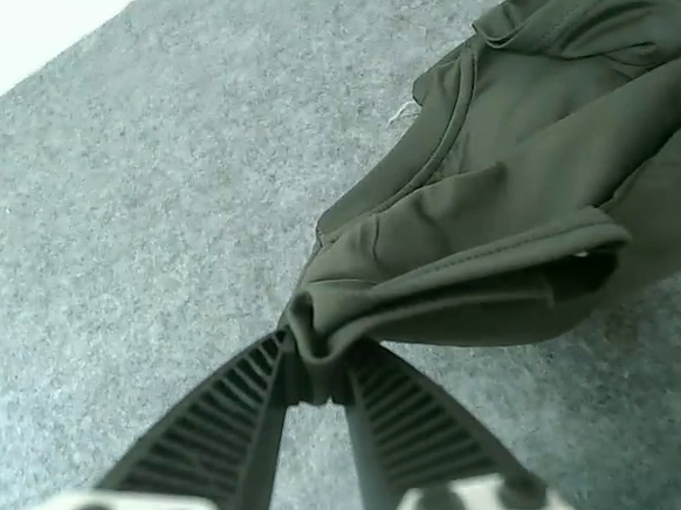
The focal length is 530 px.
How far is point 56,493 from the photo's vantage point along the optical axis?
1.104 feet

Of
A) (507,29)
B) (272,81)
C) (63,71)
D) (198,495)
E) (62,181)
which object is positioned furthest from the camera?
(63,71)

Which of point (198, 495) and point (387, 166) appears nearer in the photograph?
point (198, 495)

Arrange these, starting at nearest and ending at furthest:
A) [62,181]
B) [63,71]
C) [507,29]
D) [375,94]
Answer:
[507,29]
[375,94]
[62,181]
[63,71]

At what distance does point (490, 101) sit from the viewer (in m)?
0.27

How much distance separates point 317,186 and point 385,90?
7.4 cm

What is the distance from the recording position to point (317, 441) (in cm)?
28.2

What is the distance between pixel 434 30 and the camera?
0.33 metres

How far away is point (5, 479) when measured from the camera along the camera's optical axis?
0.36 m

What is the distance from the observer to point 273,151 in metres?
0.35

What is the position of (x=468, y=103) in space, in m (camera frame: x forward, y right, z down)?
(0.273, 0.067, -0.079)

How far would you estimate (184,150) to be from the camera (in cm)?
38.2

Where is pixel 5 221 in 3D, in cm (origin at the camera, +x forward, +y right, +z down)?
(43.5, -27.3, -2.7)

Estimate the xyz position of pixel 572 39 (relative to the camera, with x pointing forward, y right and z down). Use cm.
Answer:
(25.0, 11.1, -10.3)

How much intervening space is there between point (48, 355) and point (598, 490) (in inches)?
13.70

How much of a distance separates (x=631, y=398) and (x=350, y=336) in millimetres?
173

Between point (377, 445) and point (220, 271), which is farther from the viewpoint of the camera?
point (220, 271)

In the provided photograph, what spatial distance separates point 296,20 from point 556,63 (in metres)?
0.20

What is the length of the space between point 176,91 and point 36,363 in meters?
0.22

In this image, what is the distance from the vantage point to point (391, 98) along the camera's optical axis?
32.8 cm

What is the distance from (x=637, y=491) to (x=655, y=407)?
0.04 metres

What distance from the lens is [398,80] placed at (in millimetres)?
330

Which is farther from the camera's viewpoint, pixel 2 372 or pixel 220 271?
pixel 2 372
